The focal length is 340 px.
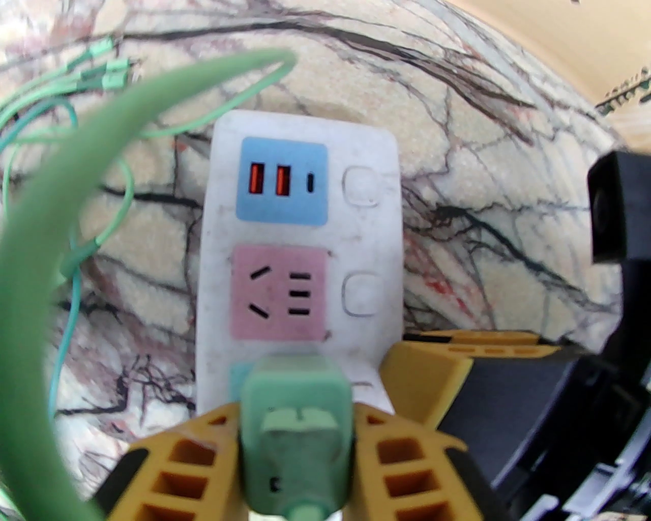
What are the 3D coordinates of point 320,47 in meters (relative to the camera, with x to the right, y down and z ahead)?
(0.014, -0.120, 0.174)

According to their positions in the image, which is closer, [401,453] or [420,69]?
[401,453]

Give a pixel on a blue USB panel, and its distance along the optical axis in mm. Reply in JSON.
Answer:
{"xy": [282, 180], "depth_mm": 125}

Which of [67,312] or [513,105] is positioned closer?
[67,312]

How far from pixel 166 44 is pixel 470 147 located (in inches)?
7.58

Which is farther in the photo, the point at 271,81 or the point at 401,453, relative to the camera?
the point at 271,81

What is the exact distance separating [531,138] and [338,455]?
0.249 metres

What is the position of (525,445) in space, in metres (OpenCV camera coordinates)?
(0.070, 0.060, 0.070)

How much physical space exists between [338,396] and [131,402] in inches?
4.24

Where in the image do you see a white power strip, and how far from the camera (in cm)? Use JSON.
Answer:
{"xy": [300, 239], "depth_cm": 12.3}

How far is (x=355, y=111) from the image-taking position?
170mm

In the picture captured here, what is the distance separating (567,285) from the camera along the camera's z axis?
0.183m

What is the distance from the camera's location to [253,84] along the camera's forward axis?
0.535 feet

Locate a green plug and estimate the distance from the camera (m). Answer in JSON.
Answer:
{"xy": [296, 402], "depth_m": 0.074}

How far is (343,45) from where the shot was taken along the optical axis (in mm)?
177

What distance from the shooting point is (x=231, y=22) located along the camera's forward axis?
0.168 meters

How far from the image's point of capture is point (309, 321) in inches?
4.71

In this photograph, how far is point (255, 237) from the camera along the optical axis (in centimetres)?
12.1

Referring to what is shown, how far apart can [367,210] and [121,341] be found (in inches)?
4.73

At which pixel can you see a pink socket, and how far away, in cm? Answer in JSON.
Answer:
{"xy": [279, 292], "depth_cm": 11.9}

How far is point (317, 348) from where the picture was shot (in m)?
0.118
